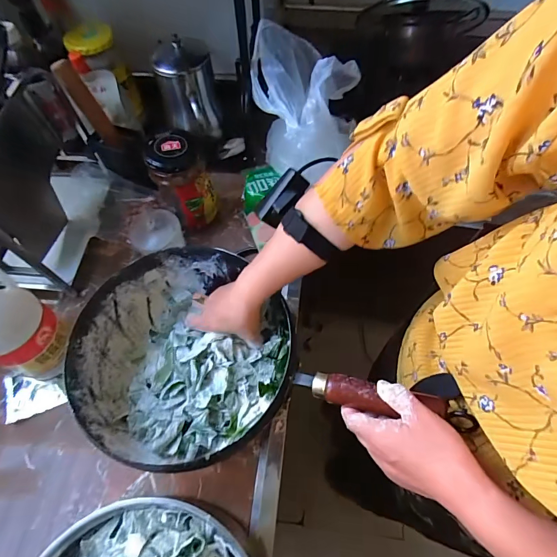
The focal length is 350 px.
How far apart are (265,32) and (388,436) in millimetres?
583

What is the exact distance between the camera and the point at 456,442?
0.280 m

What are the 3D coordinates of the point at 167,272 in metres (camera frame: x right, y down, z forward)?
(-0.168, -0.009, 0.527)

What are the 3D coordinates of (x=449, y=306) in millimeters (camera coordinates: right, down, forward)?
(152, 25, 308)

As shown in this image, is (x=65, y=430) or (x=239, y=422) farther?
(x=65, y=430)

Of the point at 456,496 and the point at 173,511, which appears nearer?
the point at 456,496

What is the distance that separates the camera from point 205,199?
56.3cm

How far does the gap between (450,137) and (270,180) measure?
0.409 meters

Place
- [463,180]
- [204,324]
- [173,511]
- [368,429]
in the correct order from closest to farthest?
[463,180] < [368,429] < [173,511] < [204,324]

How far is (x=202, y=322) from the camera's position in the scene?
0.463 metres

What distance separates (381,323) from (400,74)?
0.828 meters

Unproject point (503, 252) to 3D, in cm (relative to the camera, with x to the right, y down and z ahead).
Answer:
(17.0, -1.9, 26.2)

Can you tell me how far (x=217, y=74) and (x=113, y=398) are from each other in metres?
0.663

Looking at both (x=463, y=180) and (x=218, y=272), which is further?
(x=218, y=272)

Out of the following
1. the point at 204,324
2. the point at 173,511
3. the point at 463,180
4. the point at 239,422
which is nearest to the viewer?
the point at 463,180

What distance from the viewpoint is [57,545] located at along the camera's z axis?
1.139 feet

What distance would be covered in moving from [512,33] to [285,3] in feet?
2.844

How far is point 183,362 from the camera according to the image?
0.453 m

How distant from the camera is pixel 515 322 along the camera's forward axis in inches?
9.11

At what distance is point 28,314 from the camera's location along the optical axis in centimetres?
42.1

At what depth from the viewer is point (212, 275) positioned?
0.536 m

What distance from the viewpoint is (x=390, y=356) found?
2.770 ft

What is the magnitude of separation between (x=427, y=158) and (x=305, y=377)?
0.246m
